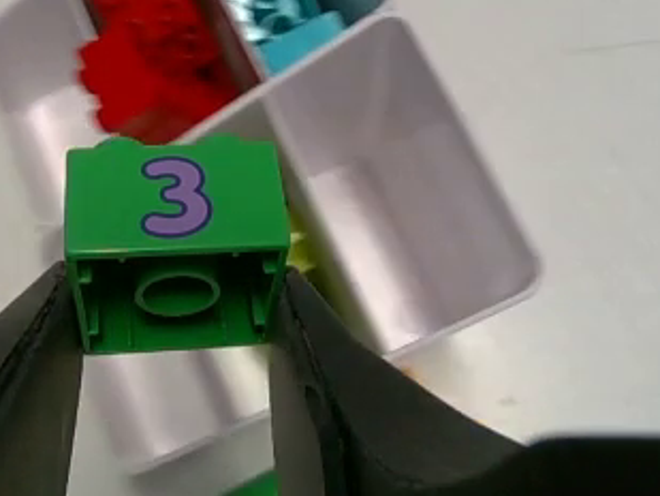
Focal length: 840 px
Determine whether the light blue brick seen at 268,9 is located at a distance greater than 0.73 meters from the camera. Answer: no
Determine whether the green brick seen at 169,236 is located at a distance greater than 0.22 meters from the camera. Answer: no
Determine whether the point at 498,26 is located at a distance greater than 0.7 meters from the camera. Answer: no
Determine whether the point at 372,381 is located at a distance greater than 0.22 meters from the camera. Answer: no
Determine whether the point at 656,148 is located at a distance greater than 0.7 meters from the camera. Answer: no
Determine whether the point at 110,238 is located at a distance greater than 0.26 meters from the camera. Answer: no
